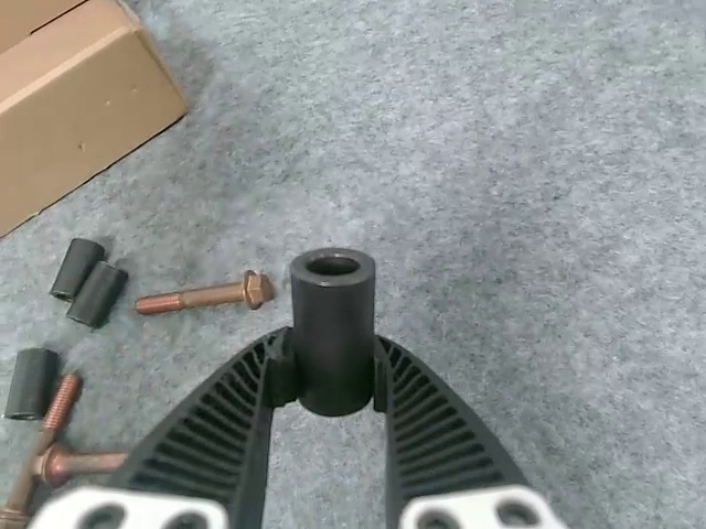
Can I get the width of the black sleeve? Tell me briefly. 19 mm or so.
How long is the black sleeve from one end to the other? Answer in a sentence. I'd guess 42 mm.
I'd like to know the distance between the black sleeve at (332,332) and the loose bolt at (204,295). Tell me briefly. approx 166 mm
